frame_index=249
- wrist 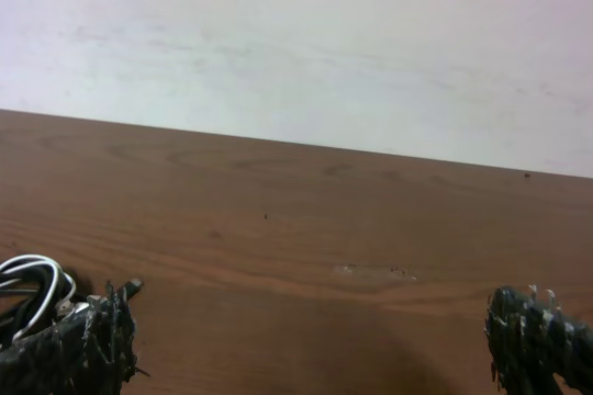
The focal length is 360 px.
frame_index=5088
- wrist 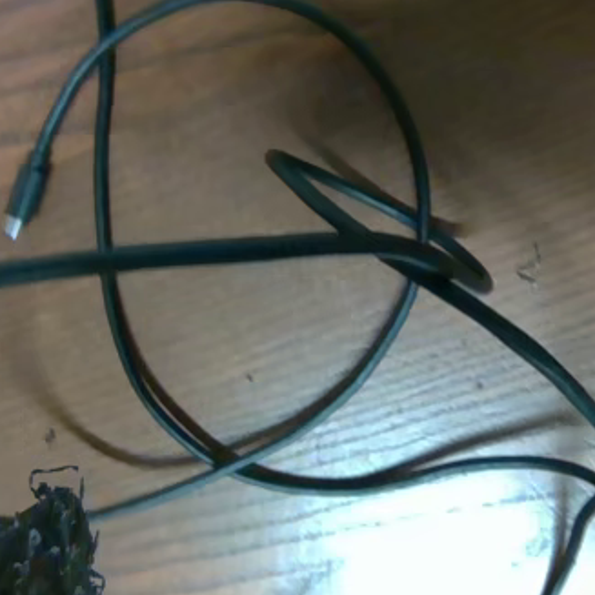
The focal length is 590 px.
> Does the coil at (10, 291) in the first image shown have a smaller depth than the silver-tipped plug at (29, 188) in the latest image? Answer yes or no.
No.
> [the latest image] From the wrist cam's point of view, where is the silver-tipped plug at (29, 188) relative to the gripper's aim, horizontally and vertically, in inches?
Left: 5.1 in, up: 0.9 in.
